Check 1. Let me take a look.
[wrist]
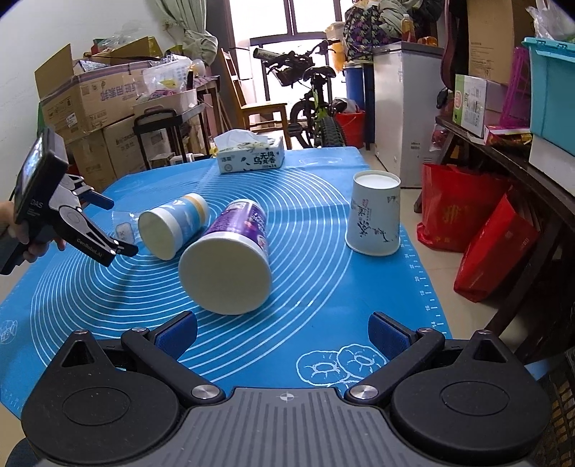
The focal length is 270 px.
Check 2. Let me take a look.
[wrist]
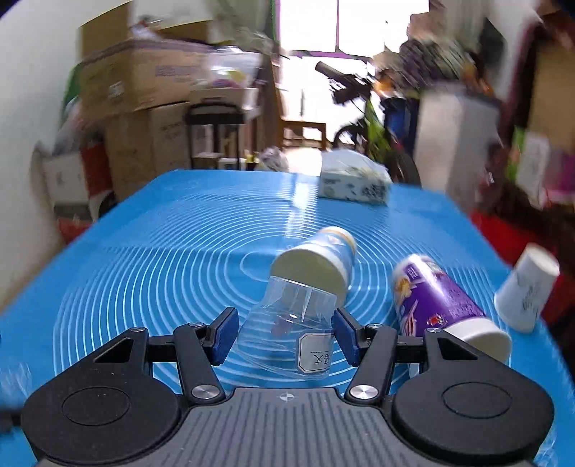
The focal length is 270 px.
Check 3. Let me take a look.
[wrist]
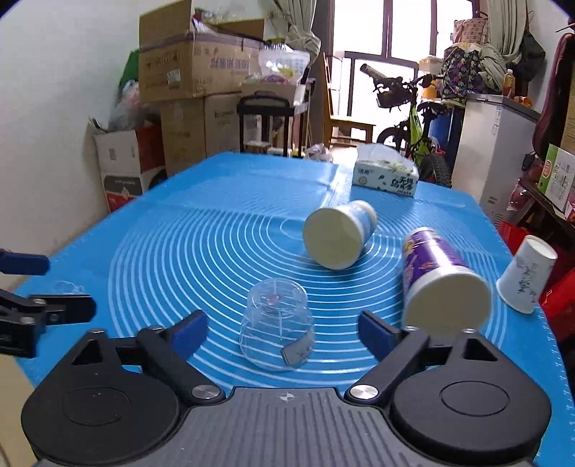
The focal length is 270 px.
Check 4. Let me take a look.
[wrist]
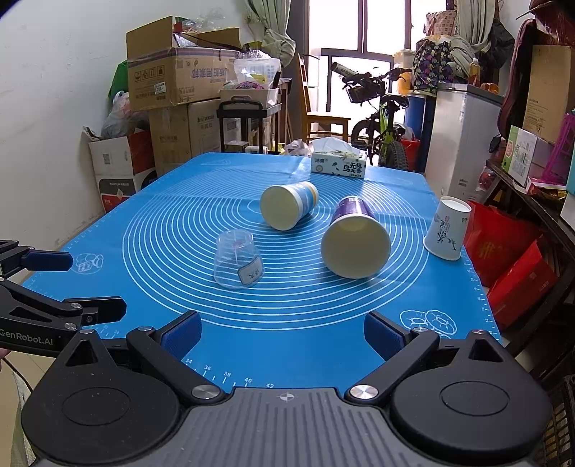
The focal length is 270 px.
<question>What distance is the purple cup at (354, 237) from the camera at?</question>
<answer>29.3cm</answer>
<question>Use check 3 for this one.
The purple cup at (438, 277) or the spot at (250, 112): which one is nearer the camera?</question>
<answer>the purple cup at (438, 277)</answer>
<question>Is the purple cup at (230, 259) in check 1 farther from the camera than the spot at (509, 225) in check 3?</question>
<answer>no</answer>
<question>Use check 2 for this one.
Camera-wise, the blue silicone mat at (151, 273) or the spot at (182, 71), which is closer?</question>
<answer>the blue silicone mat at (151, 273)</answer>
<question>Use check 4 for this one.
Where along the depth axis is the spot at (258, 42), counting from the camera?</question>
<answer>148.0cm</answer>
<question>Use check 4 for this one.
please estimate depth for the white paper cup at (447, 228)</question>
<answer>33.3cm</answer>
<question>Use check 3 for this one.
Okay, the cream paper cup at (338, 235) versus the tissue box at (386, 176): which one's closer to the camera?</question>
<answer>the cream paper cup</answer>
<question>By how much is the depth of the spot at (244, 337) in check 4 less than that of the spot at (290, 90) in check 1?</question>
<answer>233.2cm</answer>
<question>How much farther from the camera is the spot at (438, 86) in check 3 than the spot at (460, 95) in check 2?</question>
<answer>53.8cm</answer>
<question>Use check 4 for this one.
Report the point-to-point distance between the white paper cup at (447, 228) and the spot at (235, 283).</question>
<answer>29.8cm</answer>
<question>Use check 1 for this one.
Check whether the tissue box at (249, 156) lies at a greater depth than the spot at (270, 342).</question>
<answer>yes</answer>
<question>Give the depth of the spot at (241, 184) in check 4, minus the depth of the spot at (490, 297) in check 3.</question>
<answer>40.1cm</answer>
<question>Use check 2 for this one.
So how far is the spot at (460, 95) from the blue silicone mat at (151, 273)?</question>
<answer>144.1cm</answer>
